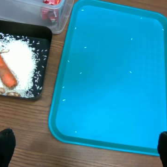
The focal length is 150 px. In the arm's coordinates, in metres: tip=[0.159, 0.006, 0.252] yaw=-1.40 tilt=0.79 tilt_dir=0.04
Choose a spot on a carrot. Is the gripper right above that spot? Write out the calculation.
Carrot: pixel (2, 72)
Where the gripper would land: (71, 135)
Offset right in the picture ≈ -0.159 m
Offset up in the picture ≈ 0.132 m
Picture right, in the arm's axes = (cos(yaw), sin(yaw)) = (cos(-1.40), sin(-1.40)) = (0.170, -0.985)
Picture up, in the arm's axes = (-sin(yaw), cos(yaw)) = (0.985, 0.170)
Move = offset right × picture right + offset up × picture up = -0.159 × (0.170, -0.985) + 0.132 × (0.985, 0.170) = (0.103, 0.179) m
Goal = tip + move = (0.159, 0.006) + (0.103, 0.179) = (0.262, 0.185) m
Distance to move = √(0.103² + 0.179²) = 0.207 m
Lined up (within 0.02 m)? 0.207 ≥ 0.02, so no
